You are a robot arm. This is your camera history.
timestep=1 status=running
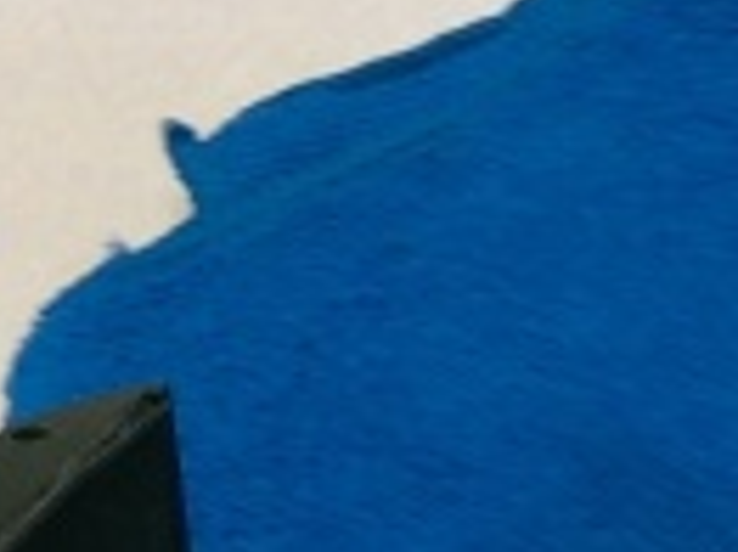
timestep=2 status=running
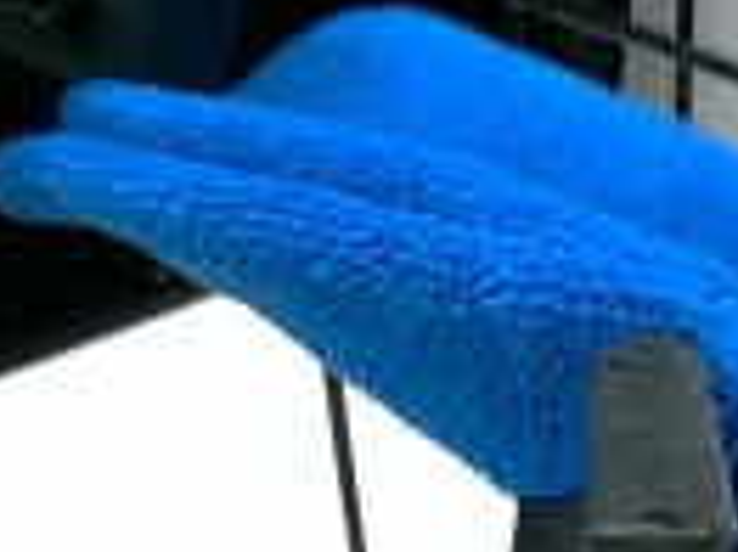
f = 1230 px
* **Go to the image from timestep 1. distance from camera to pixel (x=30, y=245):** 0.234 m
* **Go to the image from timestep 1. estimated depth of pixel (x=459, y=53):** 0.206 m
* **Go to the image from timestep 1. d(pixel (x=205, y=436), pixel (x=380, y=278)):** 0.033 m
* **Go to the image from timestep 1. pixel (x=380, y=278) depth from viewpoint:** 0.184 m
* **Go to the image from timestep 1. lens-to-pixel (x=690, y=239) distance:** 0.171 m
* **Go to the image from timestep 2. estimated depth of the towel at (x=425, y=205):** 0.133 m
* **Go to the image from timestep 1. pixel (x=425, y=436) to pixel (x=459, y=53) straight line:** 0.071 m
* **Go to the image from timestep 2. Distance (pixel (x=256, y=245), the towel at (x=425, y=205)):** 0.018 m
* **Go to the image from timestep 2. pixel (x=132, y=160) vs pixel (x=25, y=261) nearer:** pixel (x=132, y=160)
